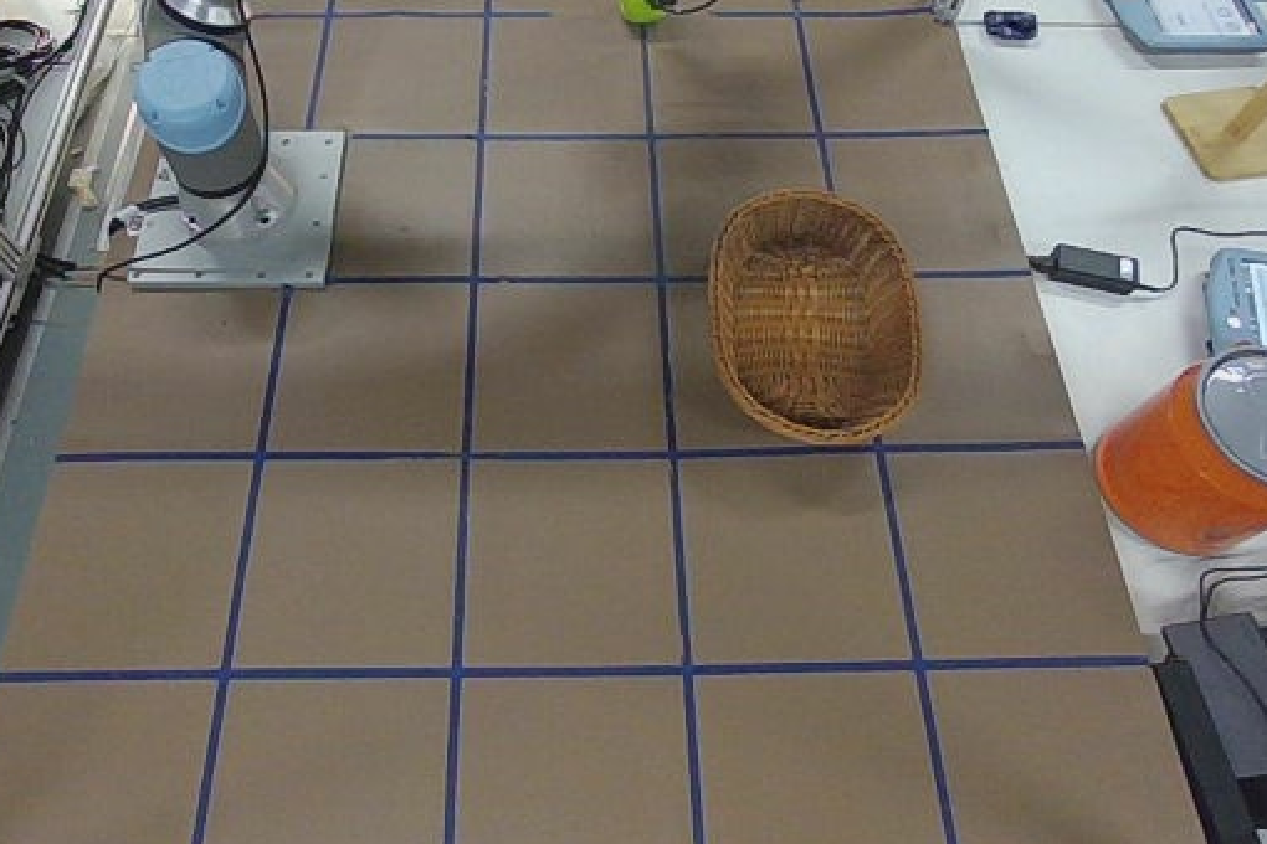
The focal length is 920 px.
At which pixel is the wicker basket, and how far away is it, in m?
(816, 314), 1.128 m
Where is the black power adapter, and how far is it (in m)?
(1104, 271), 1.253 m
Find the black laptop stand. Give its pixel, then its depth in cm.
(1263, 721), 90.2 cm
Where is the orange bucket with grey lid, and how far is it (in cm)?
(1218, 450), 92.5 cm
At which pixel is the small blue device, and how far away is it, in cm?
(1002, 23), 149.0 cm
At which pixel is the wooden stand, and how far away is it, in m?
(1240, 132), 1.365 m
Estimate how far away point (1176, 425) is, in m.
0.967
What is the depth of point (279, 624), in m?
0.970
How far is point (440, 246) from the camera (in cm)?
120.5
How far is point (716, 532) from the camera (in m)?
1.013
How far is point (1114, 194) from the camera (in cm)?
133.8
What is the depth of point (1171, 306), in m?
1.242
